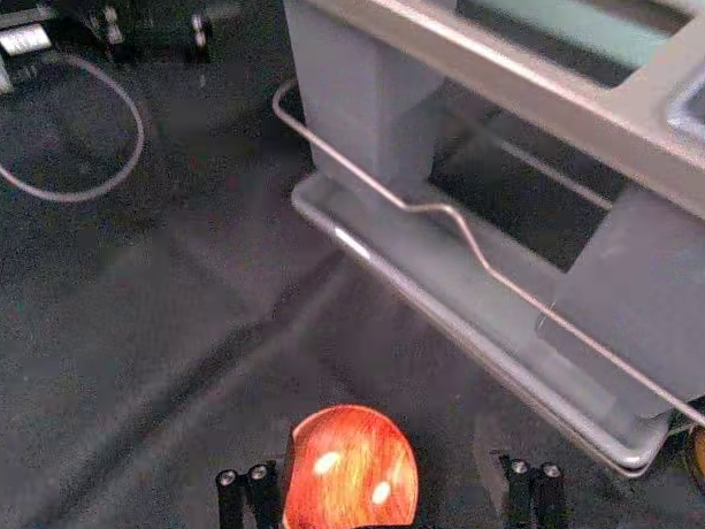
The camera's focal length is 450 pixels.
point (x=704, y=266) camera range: 118 mm
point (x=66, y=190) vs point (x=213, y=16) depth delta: 71 mm
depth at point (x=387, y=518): 188 mm
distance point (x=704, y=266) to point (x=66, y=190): 356 mm
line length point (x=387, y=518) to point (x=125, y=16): 272 mm
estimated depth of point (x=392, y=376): 241 mm
